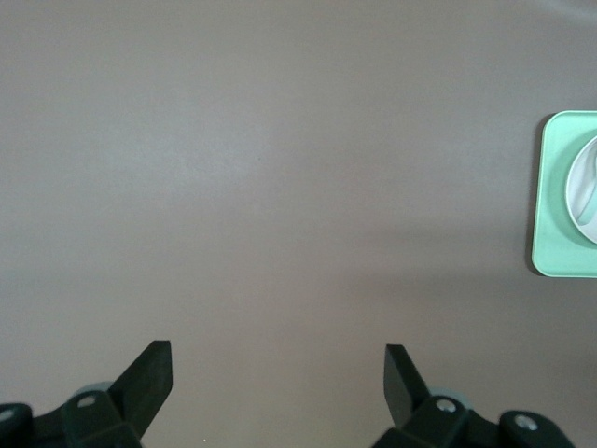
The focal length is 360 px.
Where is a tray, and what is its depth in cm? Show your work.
Position in the image: (552, 234)
Opposite edges: (564, 111), (564, 276)
Span in the image = 276 - 111 = 165 px
Actual span ≈ 26.7 cm
Distance = focal length · actual span / span in the image = 360 · 26.7 / 165 = 58.3 cm
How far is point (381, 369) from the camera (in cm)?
62.2
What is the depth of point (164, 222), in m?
0.61
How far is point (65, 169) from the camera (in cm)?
60.5
